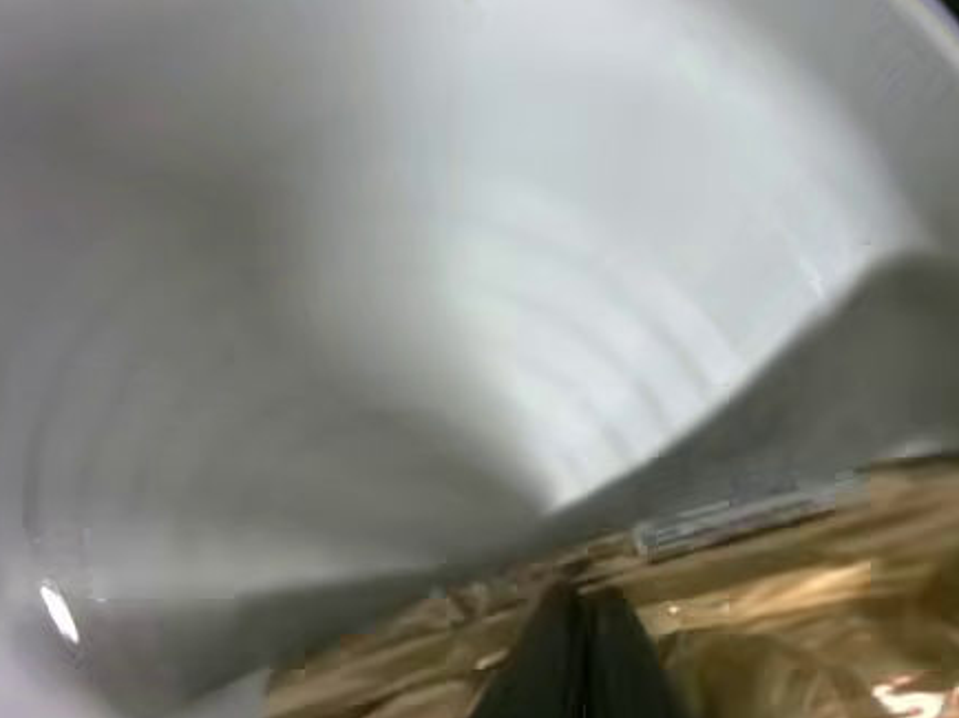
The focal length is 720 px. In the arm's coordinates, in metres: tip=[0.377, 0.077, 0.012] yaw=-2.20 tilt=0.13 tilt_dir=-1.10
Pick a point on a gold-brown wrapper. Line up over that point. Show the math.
Gold-brown wrapper: pixel (942, 606)
Spot straight below the gripper: (574, 550)
Gap right in the image ≈ 0.054 m
Gap up in the image ≈ -0.004 m
Image right, in the arm's axes = (cos(yaw), sin(yaw)) = (cos(-2.20), sin(-2.20)) = (-0.589, -0.808)
Image up, in the arm's axes = (-sin(yaw), cos(yaw)) = (0.808, -0.589)
Move = gap right × image right + gap up × image up = 0.054 × (-0.589, -0.808) + (-0.004) × (0.808, -0.589) = (-0.035, -0.041) m
Target = tip + move = (0.377, 0.077) + (-0.035, -0.041) = (0.342, 0.036) m
Distance to move = √((-0.035)² + (-0.041)²) = 0.054 m
Lined up already (within 0.02 m)? 0.054 ≥ 0.02, so no
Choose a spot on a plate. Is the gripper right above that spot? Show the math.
Plate: pixel (436, 252)
Spot straight below the gripper: (574, 550)
Gap right in the image ≈ -0.019 m
Gap up in the image ≈ 0.045 m
Image right, in the arm's axes = (cos(yaw), sin(yaw)) = (cos(-2.20), sin(-2.20)) = (-0.589, -0.808)
Image up, in the arm's axes = (-sin(yaw), cos(yaw)) = (0.808, -0.589)
Move = gap right × image right + gap up × image up = -0.019 × (-0.589, -0.808) + 0.045 × (0.808, -0.589) = (0.048, -0.011) m
Target = tip + move = (0.377, 0.077) + (0.048, -0.011) = (0.425, 0.066) m
Distance to move = √(0.048² + (-0.011)²) = 0.049 m
Lined up (within 0.02 m)? 0.049 ≥ 0.02, so no
